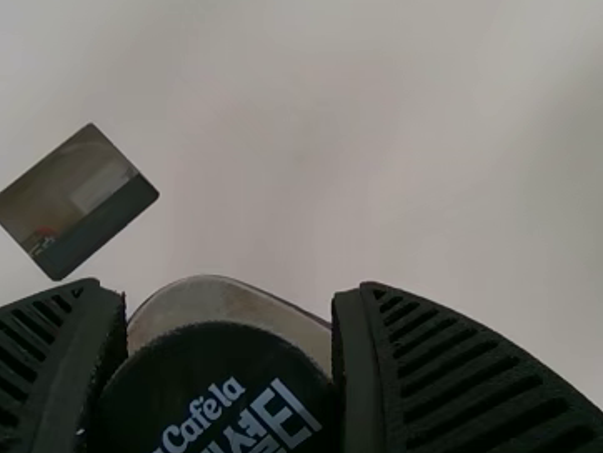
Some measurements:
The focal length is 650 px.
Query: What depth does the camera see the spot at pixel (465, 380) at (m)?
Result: Approx. 0.092 m.
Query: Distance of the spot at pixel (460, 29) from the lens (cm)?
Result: Approx. 34.0 cm.
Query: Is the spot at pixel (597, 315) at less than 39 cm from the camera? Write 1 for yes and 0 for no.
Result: 1
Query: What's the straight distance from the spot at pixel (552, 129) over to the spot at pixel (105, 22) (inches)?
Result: Approx. 9.0 in.
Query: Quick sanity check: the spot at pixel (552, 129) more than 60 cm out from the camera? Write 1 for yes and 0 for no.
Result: 0
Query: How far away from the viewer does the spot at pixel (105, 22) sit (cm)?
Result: Approx. 32.4 cm.
